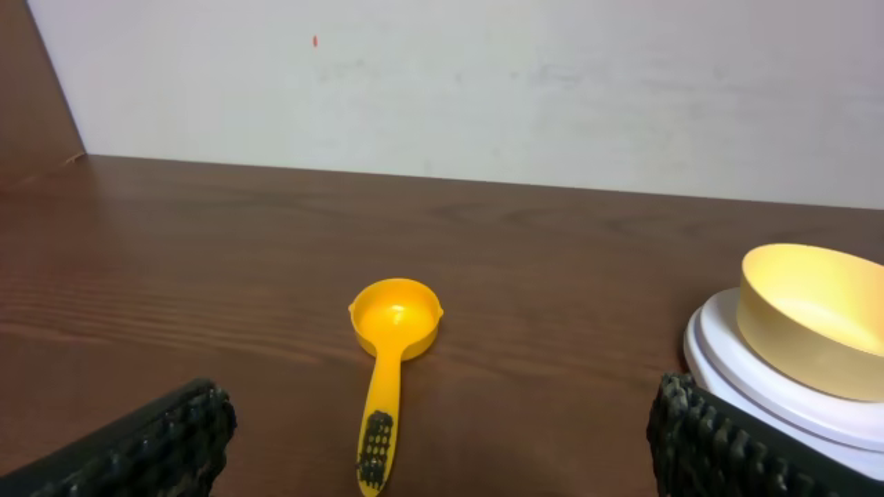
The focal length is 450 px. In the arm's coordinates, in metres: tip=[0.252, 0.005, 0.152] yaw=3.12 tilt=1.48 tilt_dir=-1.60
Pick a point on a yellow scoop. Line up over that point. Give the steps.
Yellow scoop: pixel (394, 308)
Where the gripper would land: below the picture
Gap right in the picture ~ -0.033 m
Gap up in the picture ~ 0.210 m
Picture right, in the arm's axes = (cos(yaw), sin(yaw)) = (cos(3.12), sin(3.12)) = (-1.000, 0.022)
Picture up, in the arm's axes = (-sin(yaw), cos(yaw)) = (-0.022, -1.000)
Move = gap right * picture right + gap up * picture up = -0.033 * (-1.000, 0.022) + 0.210 * (-0.022, -1.000) = (0.028, -0.211) m
New position = tip + move = (0.252, 0.005) + (0.028, -0.211) = (0.280, -0.206) m
Length of the move = sqrt(0.028**2 + (-0.211)**2) = 0.213 m
Lined up before the move (within 0.02 m)? 0.213 >= 0.02, so no
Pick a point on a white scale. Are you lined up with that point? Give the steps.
White scale: pixel (833, 423)
Where the gripper would land: below the picture
Gap right in the picture ~ 0.226 m
Gap up in the picture ~ 0.101 m
Picture right, in the arm's axes = (cos(yaw), sin(yaw)) = (cos(3.12), sin(3.12)) = (-1.000, 0.022)
Picture up, in the arm's axes = (-sin(yaw), cos(yaw)) = (-0.022, -1.000)
Move = gap right * picture right + gap up * picture up = 0.226 * (-1.000, 0.022) + 0.101 * (-0.022, -1.000) = (-0.228, -0.096) m
New position = tip + move = (0.252, 0.005) + (-0.228, -0.096) = (0.024, -0.091) m
Length of the move = sqrt((-0.228)**2 + (-0.096)**2) = 0.247 m
Lined up (within 0.02 m)? 0.247 >= 0.02, so no
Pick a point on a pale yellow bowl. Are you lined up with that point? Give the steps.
Pale yellow bowl: pixel (811, 289)
Where the gripper would land: below the picture
Gap right in the picture ~ 0.272 m
Gap up in the picture ~ 0.198 m
Picture right, in the arm's axes = (cos(yaw), sin(yaw)) = (cos(3.12), sin(3.12)) = (-1.000, 0.022)
Picture up, in the arm's axes = (-sin(yaw), cos(yaw)) = (-0.022, -1.000)
Move = gap right * picture right + gap up * picture up = 0.272 * (-1.000, 0.022) + 0.198 * (-0.022, -1.000) = (-0.276, -0.192) m
New position = tip + move = (0.252, 0.005) + (-0.276, -0.192) = (-0.024, -0.187) m
Length of the move = sqrt((-0.276)**2 + (-0.192)**2) = 0.336 m
Lined up (within 0.02 m)? 0.336 >= 0.02, so no
